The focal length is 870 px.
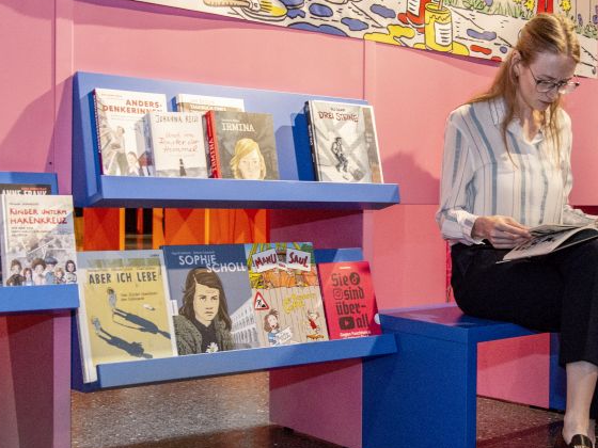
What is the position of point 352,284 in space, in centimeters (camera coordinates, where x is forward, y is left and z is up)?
(248, -15, -17)

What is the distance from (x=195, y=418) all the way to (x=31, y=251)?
1295mm

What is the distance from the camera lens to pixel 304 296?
238 cm

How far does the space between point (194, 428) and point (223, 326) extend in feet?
2.74

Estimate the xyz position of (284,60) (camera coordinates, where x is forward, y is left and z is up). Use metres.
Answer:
(2.64, 0.04, 0.49)

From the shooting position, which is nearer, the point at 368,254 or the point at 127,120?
the point at 127,120

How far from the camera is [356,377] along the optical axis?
8.46 ft

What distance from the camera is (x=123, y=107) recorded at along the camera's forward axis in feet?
7.11

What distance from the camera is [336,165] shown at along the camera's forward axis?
2425mm

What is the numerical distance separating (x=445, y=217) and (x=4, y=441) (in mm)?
1330

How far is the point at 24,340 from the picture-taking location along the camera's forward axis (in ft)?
7.22

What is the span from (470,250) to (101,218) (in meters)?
2.77

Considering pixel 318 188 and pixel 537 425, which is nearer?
pixel 318 188

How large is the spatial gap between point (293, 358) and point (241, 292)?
217 millimetres

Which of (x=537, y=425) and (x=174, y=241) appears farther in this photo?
(x=174, y=241)

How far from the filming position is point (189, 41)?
2.46m

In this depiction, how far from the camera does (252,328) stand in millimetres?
2265

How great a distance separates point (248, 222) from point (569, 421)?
345 cm

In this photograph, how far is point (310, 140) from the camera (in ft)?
8.00

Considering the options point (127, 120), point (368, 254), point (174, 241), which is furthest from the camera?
point (174, 241)

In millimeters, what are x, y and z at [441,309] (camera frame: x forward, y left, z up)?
(2620, -433, -261)

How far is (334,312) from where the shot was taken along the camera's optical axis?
2416 mm

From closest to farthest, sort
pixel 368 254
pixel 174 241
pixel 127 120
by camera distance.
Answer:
pixel 127 120, pixel 368 254, pixel 174 241
